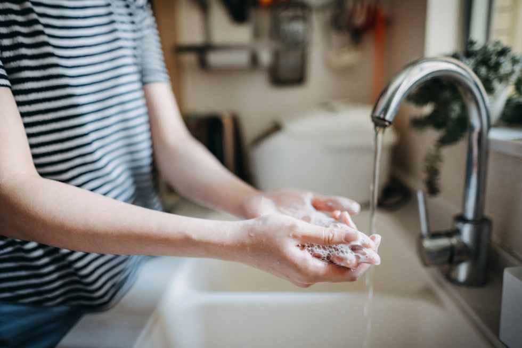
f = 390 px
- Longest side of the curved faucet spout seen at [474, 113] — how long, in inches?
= 7.9
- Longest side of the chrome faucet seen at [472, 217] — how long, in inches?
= 11.5
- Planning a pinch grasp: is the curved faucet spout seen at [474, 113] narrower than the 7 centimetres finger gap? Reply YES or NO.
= NO.
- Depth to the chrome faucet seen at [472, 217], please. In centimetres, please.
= 50.7
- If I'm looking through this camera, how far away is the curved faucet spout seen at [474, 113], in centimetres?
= 47.8
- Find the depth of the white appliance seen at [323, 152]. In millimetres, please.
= 840
